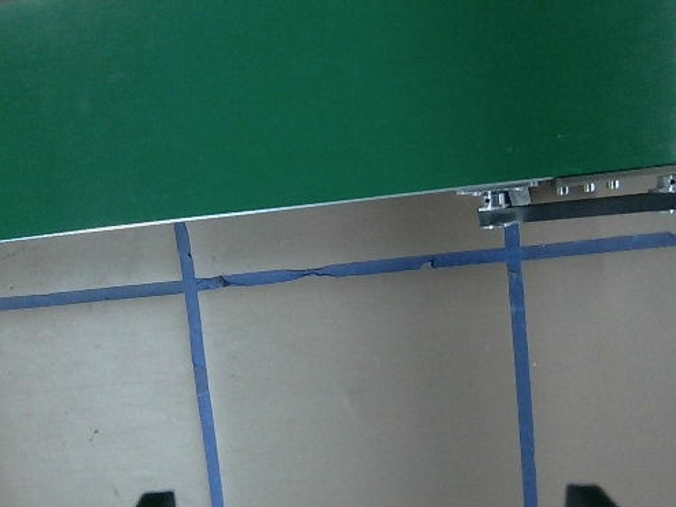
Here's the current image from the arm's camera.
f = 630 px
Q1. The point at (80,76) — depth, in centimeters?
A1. 40.2 cm

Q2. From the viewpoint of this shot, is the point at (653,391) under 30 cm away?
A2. No

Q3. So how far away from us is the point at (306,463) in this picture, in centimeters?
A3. 48.7 cm

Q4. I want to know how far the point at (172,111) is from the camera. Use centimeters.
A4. 39.8 cm

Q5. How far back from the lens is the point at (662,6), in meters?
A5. 0.362 m

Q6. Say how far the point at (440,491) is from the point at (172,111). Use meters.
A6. 0.334 m

